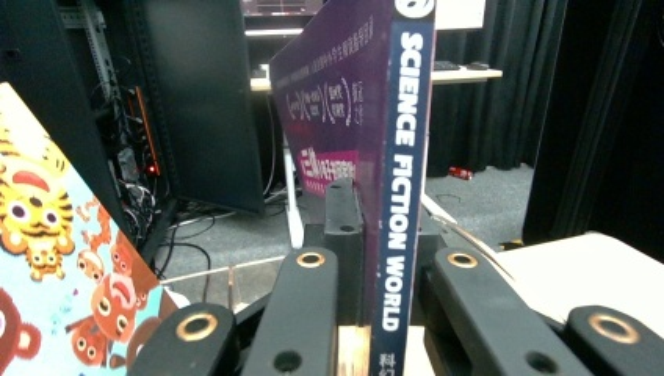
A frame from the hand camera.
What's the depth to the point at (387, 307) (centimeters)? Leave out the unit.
6.9

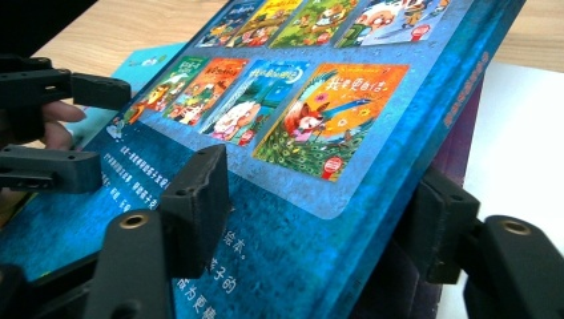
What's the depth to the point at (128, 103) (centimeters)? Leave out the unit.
21.8

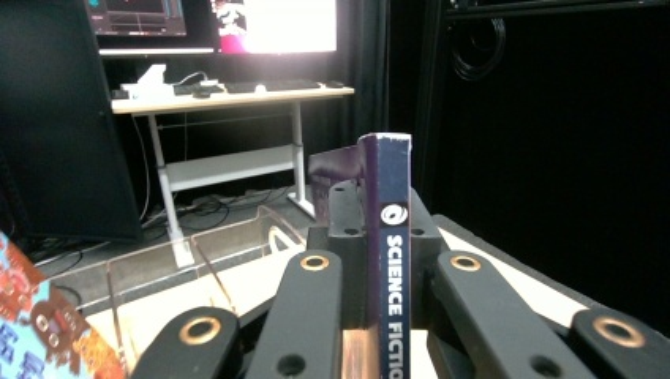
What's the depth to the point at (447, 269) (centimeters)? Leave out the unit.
7.2

